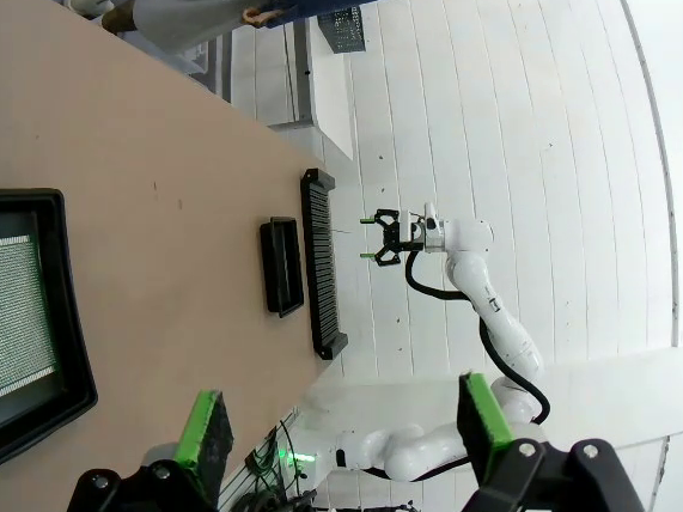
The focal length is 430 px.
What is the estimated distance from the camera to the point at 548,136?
2036 millimetres

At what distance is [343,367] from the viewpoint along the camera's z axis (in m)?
2.331

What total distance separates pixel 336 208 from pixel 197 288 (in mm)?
1782

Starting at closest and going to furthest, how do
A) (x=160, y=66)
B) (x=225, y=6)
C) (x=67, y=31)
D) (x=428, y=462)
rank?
(x=67, y=31) → (x=160, y=66) → (x=428, y=462) → (x=225, y=6)

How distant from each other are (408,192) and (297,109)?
807mm

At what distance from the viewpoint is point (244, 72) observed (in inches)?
97.22

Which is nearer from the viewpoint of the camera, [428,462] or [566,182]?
[428,462]

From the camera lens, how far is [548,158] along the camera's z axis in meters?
2.045

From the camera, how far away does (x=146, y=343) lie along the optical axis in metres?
0.454

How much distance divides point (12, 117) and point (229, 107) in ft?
1.474

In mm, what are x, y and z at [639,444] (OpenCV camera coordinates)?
(1707, 1089, 1898)

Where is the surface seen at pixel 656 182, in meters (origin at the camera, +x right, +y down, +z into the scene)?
(1.702, -0.402, 1.884)

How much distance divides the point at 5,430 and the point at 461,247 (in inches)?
38.65

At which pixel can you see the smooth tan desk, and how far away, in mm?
(153, 146), 490 mm

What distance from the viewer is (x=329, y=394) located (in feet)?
7.556

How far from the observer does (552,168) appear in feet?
6.704

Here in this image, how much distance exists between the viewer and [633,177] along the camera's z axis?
6.309 ft

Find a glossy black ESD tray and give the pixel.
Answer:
(73, 318)

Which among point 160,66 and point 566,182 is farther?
point 566,182
